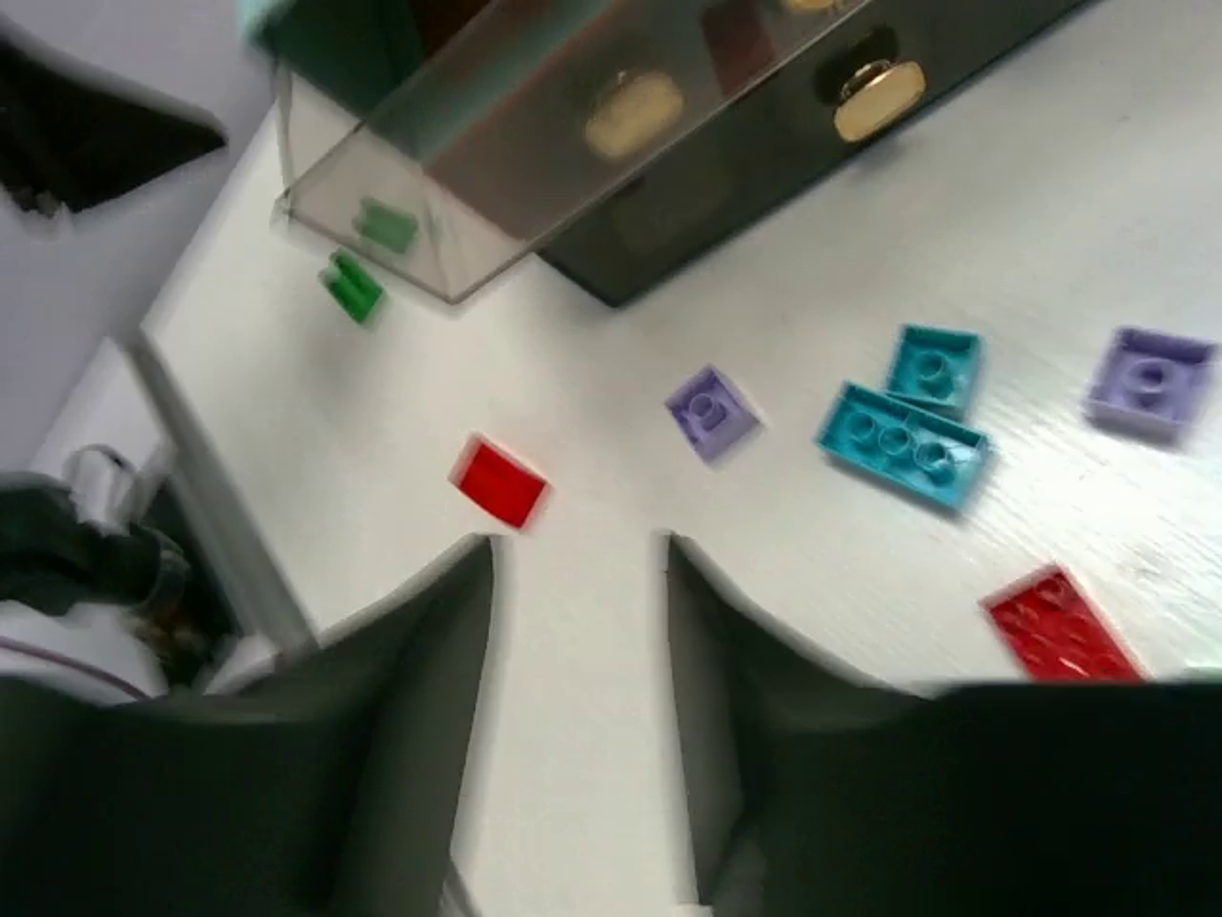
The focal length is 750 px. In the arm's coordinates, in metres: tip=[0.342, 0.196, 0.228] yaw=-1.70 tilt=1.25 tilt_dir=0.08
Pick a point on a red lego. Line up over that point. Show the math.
Red lego: pixel (1045, 619)
Spot straight below the gripper: (857, 636)
Offset right in the picture ≈ 0.073 m
Offset up in the picture ≈ 0.001 m
Picture right, in the arm's axes = (cos(yaw), sin(yaw)) = (cos(-1.70), sin(-1.70)) = (-0.129, -0.992)
Picture up, in the arm's axes = (-sin(yaw), cos(yaw)) = (0.992, -0.129)
Move = offset right × picture right + offset up × picture up = 0.073 × (-0.129, -0.992) + 0.001 × (0.992, -0.129) = (-0.008, -0.073) m
Target = tip + move = (0.342, 0.196) + (-0.008, -0.073) = (0.334, 0.123) m
Length of the move = √((-0.008)² + (-0.073)²) = 0.073 m
Lined up already (within 0.02 m)? 0.073 ≥ 0.02, so no
